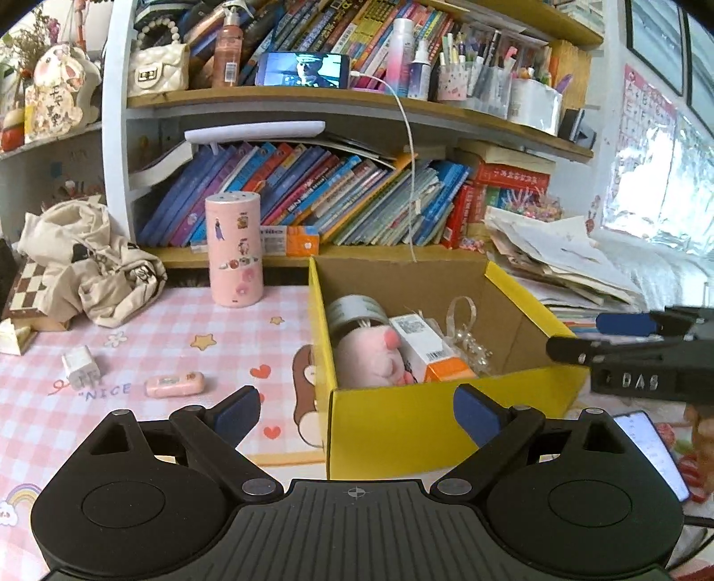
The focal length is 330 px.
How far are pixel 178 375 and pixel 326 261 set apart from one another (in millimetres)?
213

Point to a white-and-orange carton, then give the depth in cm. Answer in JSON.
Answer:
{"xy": [429, 346], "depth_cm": 35.4}

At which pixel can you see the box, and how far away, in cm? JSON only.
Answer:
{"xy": [446, 429], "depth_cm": 24.1}

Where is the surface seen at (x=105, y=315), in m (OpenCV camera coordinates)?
(-0.387, 0.010, 0.405)

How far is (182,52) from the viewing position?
349mm

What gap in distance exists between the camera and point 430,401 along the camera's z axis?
8.60 inches

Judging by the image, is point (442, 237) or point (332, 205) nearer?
point (332, 205)

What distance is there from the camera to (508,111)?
0.494 metres

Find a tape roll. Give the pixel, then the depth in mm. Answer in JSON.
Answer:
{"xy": [354, 310], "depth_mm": 349}

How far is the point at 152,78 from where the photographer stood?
0.353 m

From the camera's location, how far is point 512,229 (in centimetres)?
55.6

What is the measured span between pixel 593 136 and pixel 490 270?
19.25 inches

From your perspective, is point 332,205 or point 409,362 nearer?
point 409,362

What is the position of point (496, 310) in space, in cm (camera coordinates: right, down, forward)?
(17.9, 0.2, 40.8)

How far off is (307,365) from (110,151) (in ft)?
1.515

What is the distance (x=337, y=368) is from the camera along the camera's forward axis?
31.0 centimetres

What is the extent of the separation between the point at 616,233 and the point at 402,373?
49.60 inches

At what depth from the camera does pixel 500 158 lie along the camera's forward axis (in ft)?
1.984

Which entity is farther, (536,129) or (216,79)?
(536,129)

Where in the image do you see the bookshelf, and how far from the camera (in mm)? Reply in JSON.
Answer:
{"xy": [286, 261], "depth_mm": 563}

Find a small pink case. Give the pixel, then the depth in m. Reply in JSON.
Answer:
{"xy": [175, 385], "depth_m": 0.312}

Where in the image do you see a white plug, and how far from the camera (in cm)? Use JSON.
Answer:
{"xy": [81, 368], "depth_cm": 28.9}

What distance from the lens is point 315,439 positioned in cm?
30.0
